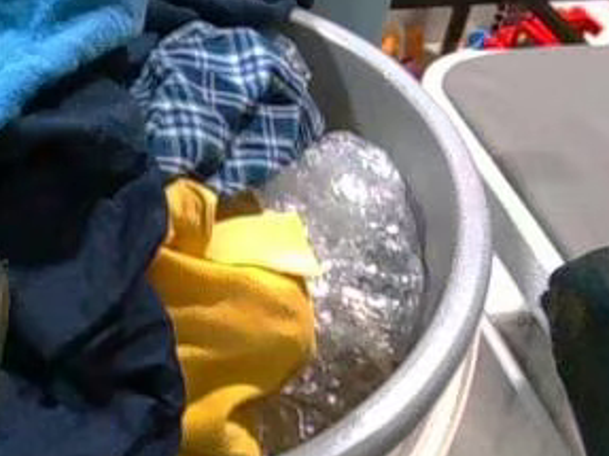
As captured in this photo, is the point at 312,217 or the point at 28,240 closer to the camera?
the point at 28,240

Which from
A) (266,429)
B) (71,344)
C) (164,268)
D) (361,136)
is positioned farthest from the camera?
(361,136)

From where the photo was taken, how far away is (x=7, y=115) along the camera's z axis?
0.239 meters

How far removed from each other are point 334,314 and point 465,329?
0.059 meters

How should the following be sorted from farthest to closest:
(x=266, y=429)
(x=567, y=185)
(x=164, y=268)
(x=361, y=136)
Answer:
(x=567, y=185) > (x=361, y=136) > (x=266, y=429) > (x=164, y=268)

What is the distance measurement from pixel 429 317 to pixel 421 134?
4.10 inches

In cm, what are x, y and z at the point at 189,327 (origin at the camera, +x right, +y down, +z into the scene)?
(-3.9, 3.5, 29.0)

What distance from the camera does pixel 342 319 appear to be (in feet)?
1.210

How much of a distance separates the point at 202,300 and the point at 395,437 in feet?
0.272

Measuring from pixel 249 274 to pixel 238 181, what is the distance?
0.181 feet

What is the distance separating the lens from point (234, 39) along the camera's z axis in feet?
1.216

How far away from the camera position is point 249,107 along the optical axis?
353 mm

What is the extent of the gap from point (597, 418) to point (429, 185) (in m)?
0.327

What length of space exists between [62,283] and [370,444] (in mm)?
120

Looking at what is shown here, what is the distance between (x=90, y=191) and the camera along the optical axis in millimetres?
255

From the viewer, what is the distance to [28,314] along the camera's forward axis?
0.244 m

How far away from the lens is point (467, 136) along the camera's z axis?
72.4 centimetres

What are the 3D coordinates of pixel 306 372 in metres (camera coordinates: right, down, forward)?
(0.001, 0.060, 0.351)

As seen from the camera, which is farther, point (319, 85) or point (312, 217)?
point (319, 85)

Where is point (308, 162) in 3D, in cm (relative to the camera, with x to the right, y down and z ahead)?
(0.2, -3.0, 40.5)

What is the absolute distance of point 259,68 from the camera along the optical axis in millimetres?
362

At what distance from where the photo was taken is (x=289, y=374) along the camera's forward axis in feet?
1.046
